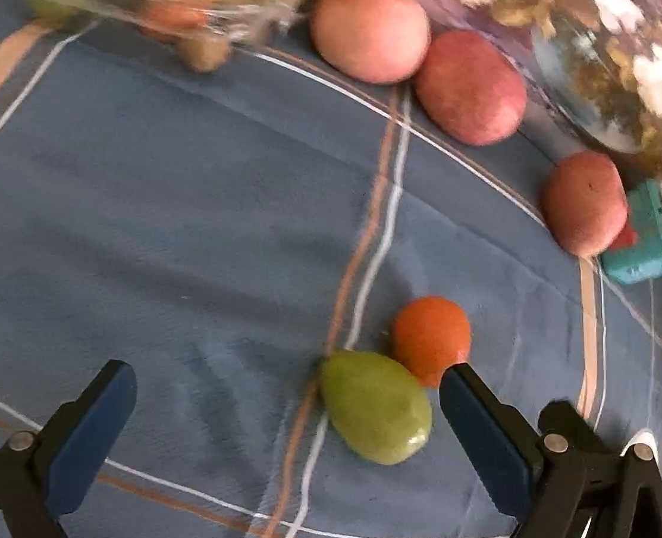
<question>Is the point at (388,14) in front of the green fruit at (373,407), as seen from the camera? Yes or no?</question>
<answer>no</answer>
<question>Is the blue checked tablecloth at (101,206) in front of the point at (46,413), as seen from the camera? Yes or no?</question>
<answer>no</answer>
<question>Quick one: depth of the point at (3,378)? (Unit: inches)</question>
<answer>around 3.7in</answer>
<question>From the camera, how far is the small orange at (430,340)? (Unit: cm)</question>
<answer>around 14.3cm</answer>
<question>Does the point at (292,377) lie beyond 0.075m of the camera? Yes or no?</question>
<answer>yes</answer>
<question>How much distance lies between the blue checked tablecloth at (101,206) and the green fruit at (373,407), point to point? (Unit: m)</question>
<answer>around 0.133m</answer>
